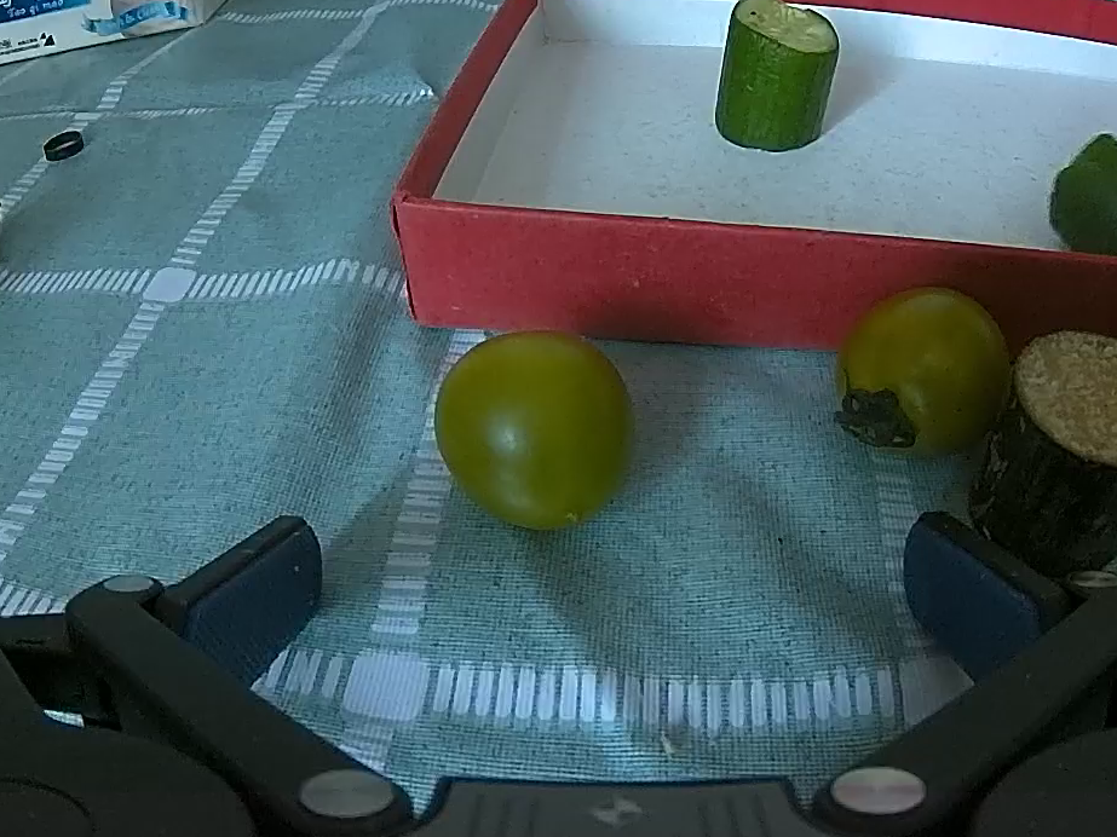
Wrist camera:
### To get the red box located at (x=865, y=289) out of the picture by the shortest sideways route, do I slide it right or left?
Right

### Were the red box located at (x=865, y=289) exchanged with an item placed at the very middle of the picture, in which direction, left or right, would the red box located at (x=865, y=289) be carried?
Left

